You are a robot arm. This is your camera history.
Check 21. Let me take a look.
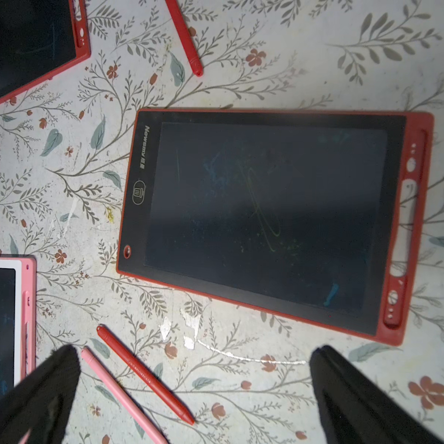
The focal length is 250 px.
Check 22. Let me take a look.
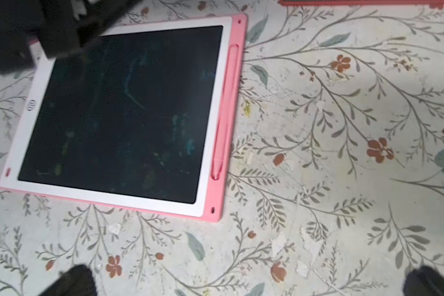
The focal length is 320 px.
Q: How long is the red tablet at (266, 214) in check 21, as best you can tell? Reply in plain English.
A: Based on the photo, the length of the red tablet at (266, 214) in check 21 is estimated at 8.9 inches.
